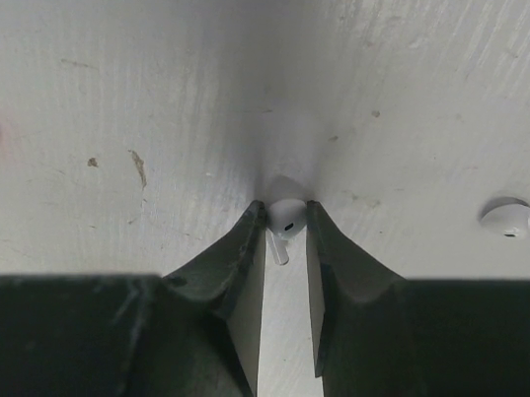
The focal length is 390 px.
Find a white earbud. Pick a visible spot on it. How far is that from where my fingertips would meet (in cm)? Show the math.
Where the fingertips would meet: pixel (287, 208), depth ≈ 14.9 cm
White earbud: pixel (513, 220), depth ≈ 15.0 cm
Forward = object depth - fingertip depth = 15.0 - 14.9 = 0.1 cm
Right of the fingertips ≈ 8.9 cm
Down from the fingertips ≈ 0.5 cm
Total distance = √(forward² + right² + down²) = √(0.1² + 8.9² + 0.5²) = 8.9 cm
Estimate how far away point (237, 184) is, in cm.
14.4
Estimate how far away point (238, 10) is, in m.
0.110
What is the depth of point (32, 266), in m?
0.164
